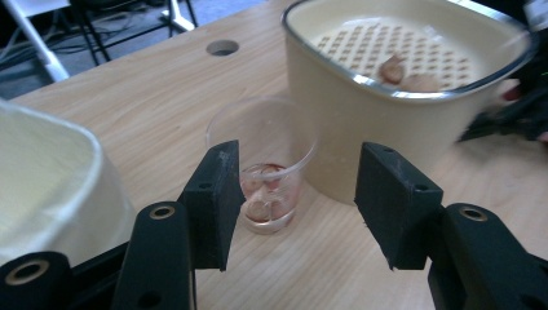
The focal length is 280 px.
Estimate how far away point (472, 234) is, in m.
0.061
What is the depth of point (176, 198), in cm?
25.3
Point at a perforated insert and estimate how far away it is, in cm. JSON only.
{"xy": [359, 45], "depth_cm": 22.3}
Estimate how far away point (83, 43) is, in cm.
162.4
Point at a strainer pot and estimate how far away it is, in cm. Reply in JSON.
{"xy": [463, 44], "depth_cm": 21.5}
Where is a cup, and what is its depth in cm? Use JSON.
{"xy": [270, 127], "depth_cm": 30.7}
